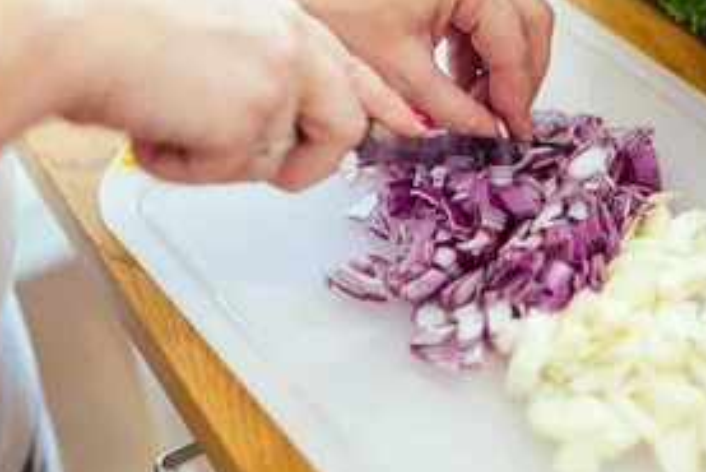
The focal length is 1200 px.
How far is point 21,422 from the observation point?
87cm

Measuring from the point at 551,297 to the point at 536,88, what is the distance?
16cm

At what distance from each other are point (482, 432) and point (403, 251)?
0.14 meters

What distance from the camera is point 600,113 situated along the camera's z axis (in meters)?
0.83

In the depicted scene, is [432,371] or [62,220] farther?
[62,220]

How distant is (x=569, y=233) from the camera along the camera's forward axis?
70cm

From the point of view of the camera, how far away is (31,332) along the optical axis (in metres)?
1.83

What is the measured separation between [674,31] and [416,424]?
1.27ft

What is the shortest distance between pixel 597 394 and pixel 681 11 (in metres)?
0.28

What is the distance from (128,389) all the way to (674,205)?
1.16m

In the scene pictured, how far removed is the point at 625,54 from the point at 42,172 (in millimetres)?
425

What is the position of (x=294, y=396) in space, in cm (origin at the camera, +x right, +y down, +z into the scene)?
(-3, 9, 69)

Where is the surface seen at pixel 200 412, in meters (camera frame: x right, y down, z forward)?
(-0.09, 0.10, 0.70)

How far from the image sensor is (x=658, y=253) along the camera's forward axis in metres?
0.70

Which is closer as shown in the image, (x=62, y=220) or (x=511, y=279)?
(x=511, y=279)

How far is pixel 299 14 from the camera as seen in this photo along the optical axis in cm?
57

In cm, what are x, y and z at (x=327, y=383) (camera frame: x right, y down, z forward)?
(-1, 8, 70)

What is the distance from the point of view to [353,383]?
2.29 ft

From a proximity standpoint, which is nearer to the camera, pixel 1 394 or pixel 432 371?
pixel 432 371

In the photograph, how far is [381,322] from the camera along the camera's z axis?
0.73m

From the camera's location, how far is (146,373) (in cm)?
91
